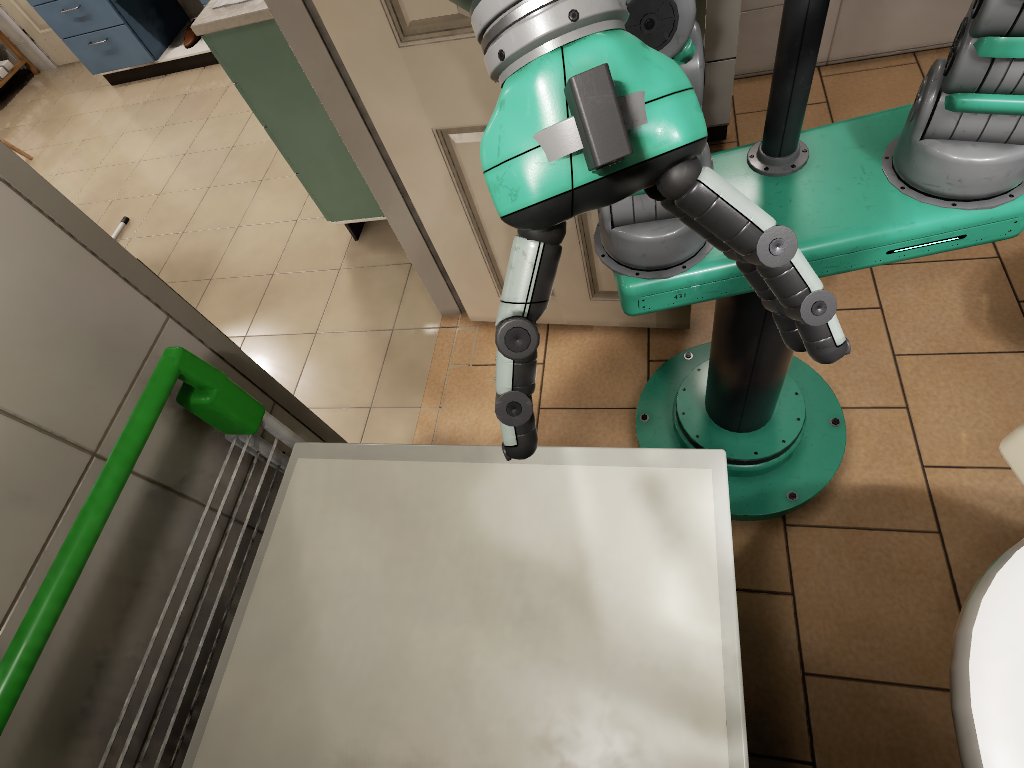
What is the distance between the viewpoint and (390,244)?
7.634 ft

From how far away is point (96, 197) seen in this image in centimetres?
316.3

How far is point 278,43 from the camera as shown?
1677mm

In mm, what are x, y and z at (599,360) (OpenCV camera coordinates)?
(283, -76, 1781)

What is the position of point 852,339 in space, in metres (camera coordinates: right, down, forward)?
(0.996, -0.130, 1.610)

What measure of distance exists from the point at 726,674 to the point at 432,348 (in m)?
1.568

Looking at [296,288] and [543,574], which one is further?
[296,288]

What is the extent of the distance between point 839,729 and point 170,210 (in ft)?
11.314

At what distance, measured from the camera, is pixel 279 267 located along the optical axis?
95.55 inches

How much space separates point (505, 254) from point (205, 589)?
117.6cm

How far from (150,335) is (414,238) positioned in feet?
3.462

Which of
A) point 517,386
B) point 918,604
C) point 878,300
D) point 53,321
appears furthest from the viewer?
point 878,300

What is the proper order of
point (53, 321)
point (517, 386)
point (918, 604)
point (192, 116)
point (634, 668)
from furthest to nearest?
point (192, 116) > point (918, 604) > point (53, 321) > point (634, 668) > point (517, 386)

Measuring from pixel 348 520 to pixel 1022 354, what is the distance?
1.767m

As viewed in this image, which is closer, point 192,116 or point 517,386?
point 517,386

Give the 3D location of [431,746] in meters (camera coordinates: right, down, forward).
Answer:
(-0.085, 0.381, 0.578)

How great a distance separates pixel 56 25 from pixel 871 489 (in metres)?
5.117

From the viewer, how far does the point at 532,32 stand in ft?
0.654

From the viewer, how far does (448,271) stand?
5.806 feet

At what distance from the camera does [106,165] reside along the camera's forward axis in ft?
10.957

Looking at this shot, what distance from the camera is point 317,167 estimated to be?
2.070 meters

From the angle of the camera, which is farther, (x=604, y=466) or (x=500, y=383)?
(x=604, y=466)

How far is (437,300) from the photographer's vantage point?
197.1cm
